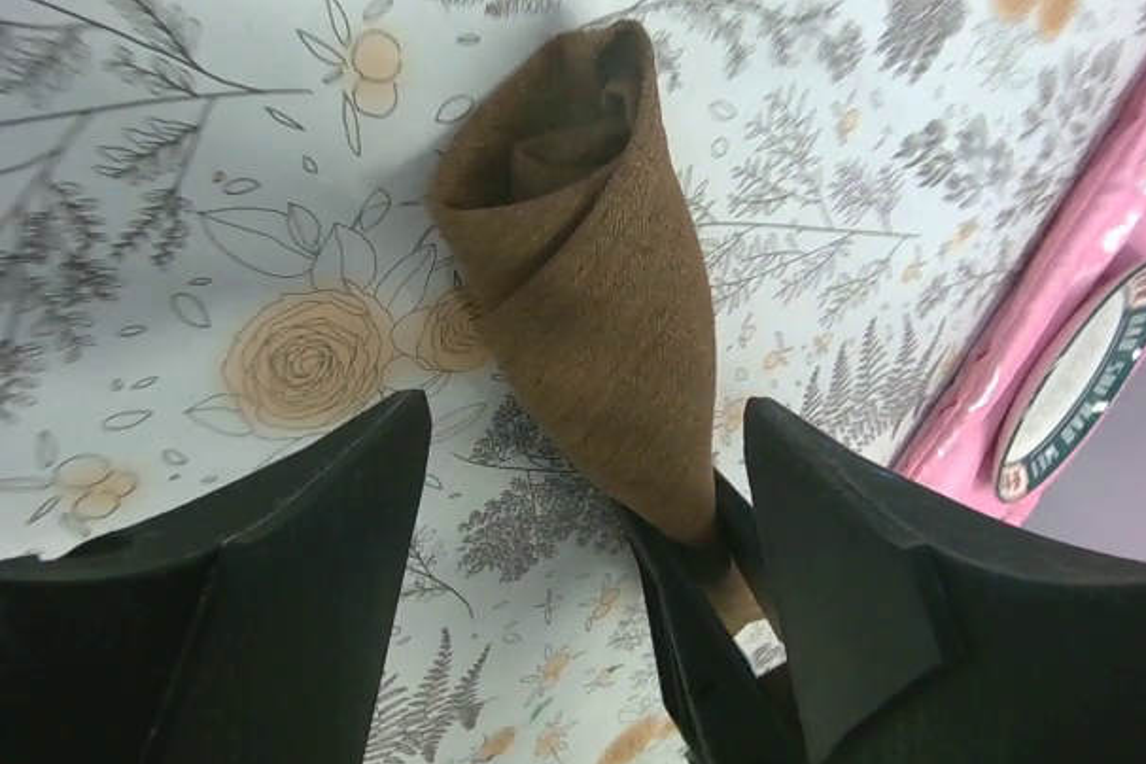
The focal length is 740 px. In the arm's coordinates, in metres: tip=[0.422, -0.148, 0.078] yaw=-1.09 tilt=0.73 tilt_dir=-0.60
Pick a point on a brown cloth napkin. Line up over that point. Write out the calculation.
Brown cloth napkin: pixel (556, 203)
Where the gripper would land: (483, 329)
Gap right in the image: about 0.014 m
Gap up in the image: about 0.033 m
Image right, in the arm's axes = (cos(yaw), sin(yaw)) = (cos(-1.09), sin(-1.09)) = (0.462, -0.887)
Image up, in the arm's axes = (-sin(yaw), cos(yaw)) = (0.887, 0.462)
Move = gap right * image right + gap up * image up = 0.014 * (0.462, -0.887) + 0.033 * (0.887, 0.462) = (0.036, 0.003) m
Target = tip + move = (0.422, -0.148) + (0.036, 0.003) = (0.458, -0.145) m
Distance to move = sqrt(0.036^2 + 0.003^2) = 0.036 m
Already lined up (within 0.02 m)? 0.036 >= 0.02, so no
